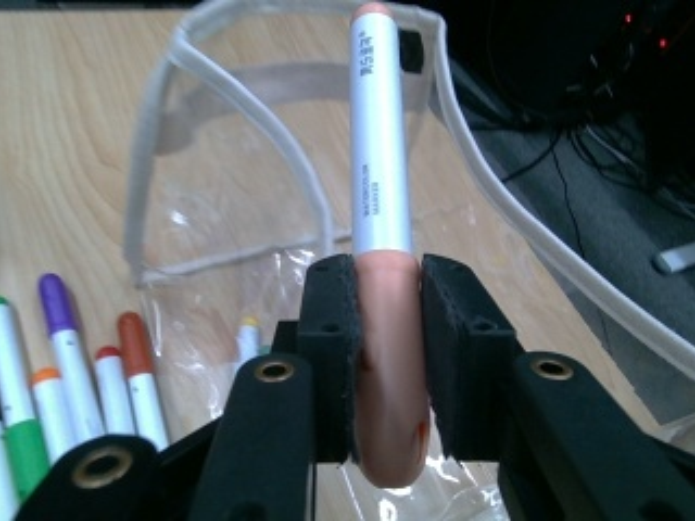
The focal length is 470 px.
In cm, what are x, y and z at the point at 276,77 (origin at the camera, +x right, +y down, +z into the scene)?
(-4.2, -10.9, 28.1)

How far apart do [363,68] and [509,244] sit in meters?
0.351

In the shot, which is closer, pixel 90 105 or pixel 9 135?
pixel 9 135

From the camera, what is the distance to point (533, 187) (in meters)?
1.574

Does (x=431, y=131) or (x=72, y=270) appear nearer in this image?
(x=72, y=270)

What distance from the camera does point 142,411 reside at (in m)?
0.284

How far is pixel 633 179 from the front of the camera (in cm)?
173.7

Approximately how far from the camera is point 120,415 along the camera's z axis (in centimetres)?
28.0

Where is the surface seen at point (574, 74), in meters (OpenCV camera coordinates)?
(0.737, -0.603, 1.524)

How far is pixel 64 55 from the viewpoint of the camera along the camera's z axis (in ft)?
1.458

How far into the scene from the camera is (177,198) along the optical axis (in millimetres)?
391

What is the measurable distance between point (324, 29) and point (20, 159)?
371 millimetres

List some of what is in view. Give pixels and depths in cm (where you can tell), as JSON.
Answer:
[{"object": "clear pouch", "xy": [246, 131]}, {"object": "salmon-pink cap", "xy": [392, 346], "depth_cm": 9.5}]

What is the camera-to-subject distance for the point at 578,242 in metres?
1.485

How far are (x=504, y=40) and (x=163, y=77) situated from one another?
1582 millimetres

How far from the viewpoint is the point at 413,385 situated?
94mm

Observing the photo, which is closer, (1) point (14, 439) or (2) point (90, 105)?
(1) point (14, 439)

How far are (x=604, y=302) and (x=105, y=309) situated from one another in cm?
30.4
